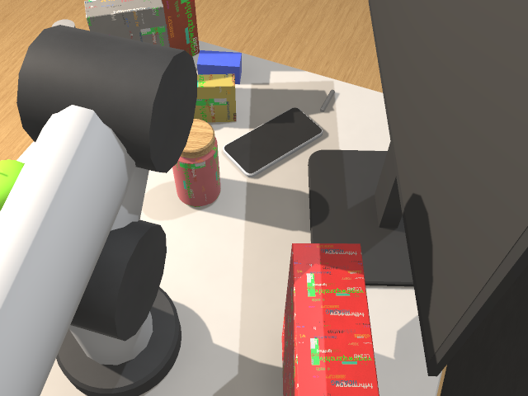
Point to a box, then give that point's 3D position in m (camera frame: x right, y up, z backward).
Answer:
(216, 98), at (-0.070, 0.147, -0.815)

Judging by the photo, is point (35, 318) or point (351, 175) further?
point (351, 175)

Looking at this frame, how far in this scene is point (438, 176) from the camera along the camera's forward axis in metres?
0.458

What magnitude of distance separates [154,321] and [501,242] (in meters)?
0.409

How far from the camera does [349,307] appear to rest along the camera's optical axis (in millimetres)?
445

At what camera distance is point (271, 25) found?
232.0 cm

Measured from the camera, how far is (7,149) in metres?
1.889

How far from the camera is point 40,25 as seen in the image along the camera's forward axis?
7.537ft

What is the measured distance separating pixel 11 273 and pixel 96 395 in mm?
262

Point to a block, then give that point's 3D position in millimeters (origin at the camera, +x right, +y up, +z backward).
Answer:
(220, 63), at (-69, 215, -882)

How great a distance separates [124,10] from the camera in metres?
0.734

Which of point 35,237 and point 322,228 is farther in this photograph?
point 322,228

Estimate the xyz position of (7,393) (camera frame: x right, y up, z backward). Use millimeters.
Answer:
(-171, -130, -367)

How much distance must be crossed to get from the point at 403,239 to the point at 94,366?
16.04 inches

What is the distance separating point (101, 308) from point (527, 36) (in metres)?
0.359

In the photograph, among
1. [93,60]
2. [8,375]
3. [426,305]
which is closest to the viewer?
[8,375]

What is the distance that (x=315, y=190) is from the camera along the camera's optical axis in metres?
0.768

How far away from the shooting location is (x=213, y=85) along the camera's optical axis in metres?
0.797

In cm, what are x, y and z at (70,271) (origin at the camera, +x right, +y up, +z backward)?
(-14.1, -5.3, -40.2)
